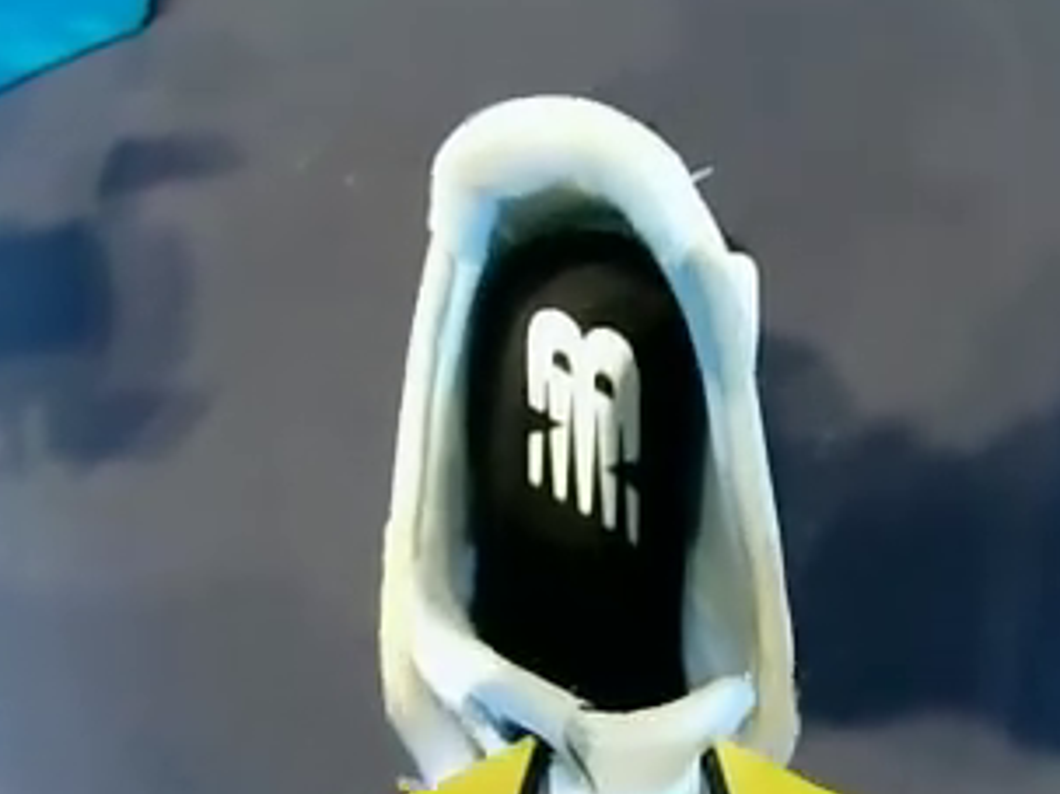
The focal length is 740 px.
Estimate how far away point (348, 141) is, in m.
0.228
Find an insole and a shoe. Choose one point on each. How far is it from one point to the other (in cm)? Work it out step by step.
Insole: at (589, 421), depth ≈ 18.8 cm
Shoe: at (582, 540), depth ≈ 19.0 cm
Offset in the image plane ≈ 3.1 cm
Depth offset = 19.0 - 18.8 = 0.2 cm
Total distance = √(offset in the image plane² + depth offset²) = √(3.1² + 0.2²) = 3.1 cm
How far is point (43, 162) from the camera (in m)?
0.233
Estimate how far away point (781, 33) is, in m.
0.221
